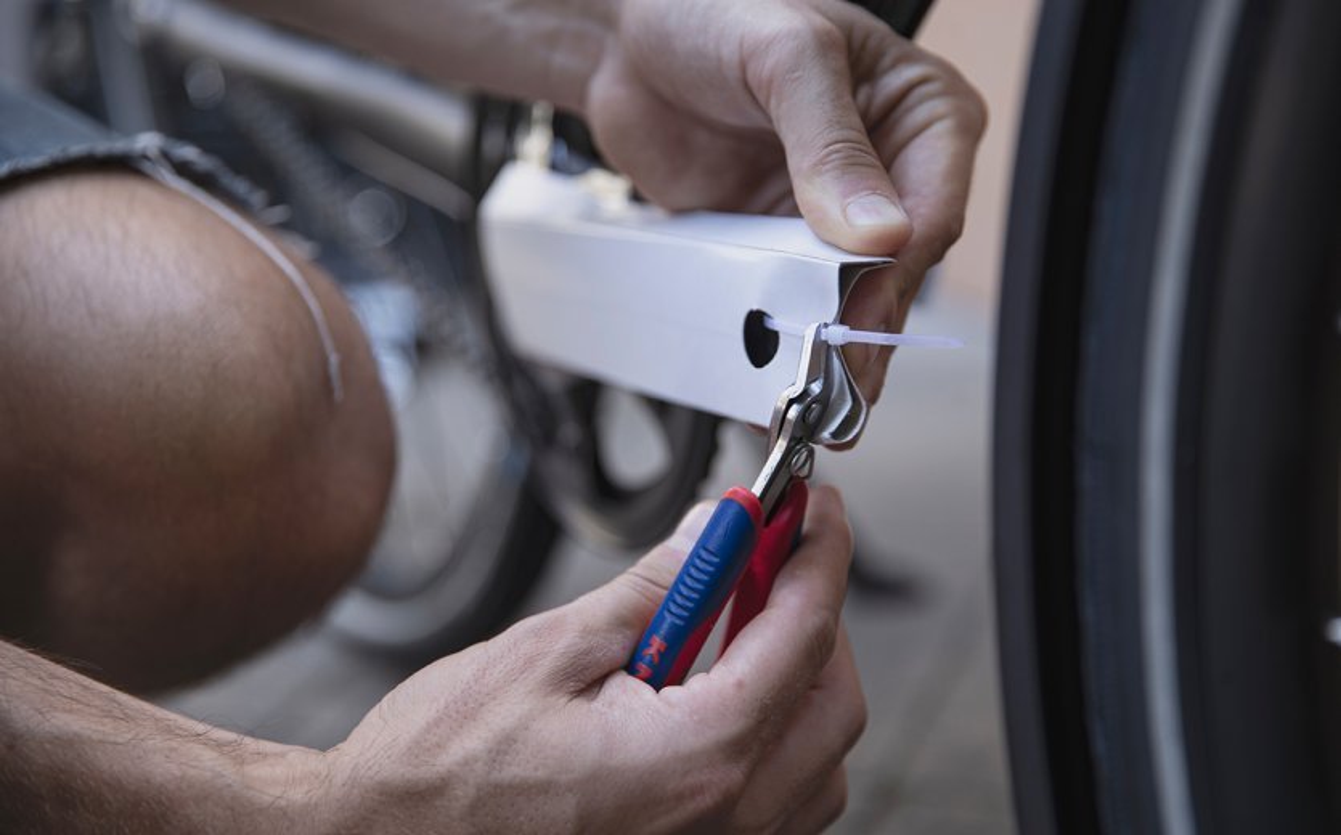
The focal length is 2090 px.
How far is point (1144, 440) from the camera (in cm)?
74.2
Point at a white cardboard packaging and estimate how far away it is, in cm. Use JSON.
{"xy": [654, 288], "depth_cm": 75.5}
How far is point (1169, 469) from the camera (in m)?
0.744
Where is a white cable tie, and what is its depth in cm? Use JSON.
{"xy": [864, 336], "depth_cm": 64.6}
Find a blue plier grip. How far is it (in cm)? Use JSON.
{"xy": [699, 585], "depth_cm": 62.3}
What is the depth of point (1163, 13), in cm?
71.3
